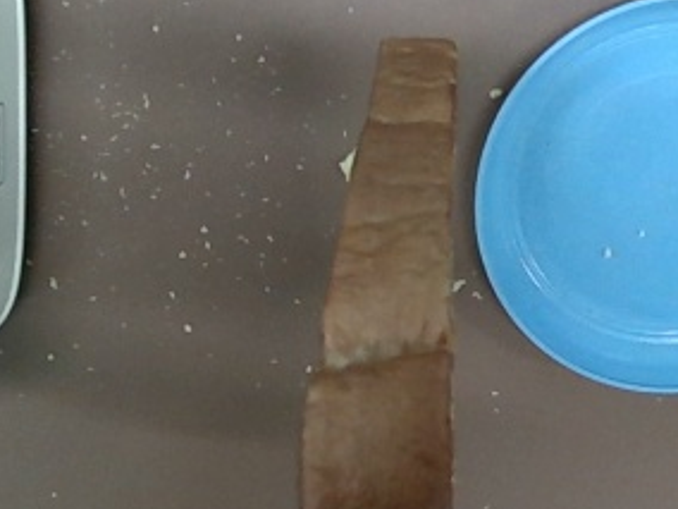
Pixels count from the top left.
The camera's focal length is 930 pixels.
1. How far into the scene is point (674, 433), counting from the camera? Measure in mm. Leave out the unit.
489
2. How far into the scene is point (430, 426), counting from the camera? Measure in mm. Leave out the unit.
121
3. How far into the scene is point (581, 505), counting from the camera? Measure in mm. Leave out the unit.
509
4. How far into the scene is point (418, 491), counting from the camera? Measure in mm. Leave out the unit.
119
5. How far into the scene is point (144, 412), counting from the camera? Measure in mm. Leave out the unit.
509
